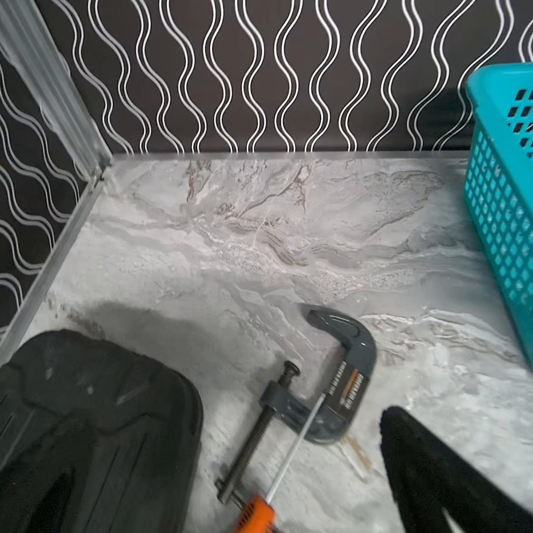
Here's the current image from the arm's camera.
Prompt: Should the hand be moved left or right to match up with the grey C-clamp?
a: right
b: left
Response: a

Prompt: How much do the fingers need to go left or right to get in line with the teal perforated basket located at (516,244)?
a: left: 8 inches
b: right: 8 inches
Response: b

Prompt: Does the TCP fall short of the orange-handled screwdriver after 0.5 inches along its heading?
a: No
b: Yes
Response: b

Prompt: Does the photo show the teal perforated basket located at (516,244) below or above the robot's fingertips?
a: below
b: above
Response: b

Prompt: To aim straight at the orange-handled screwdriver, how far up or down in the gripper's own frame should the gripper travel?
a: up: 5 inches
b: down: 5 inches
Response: b

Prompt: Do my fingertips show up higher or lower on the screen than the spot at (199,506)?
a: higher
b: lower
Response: a

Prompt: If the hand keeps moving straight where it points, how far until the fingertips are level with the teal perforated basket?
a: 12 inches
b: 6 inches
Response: b

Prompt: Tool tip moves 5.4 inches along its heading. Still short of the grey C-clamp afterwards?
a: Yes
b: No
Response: b

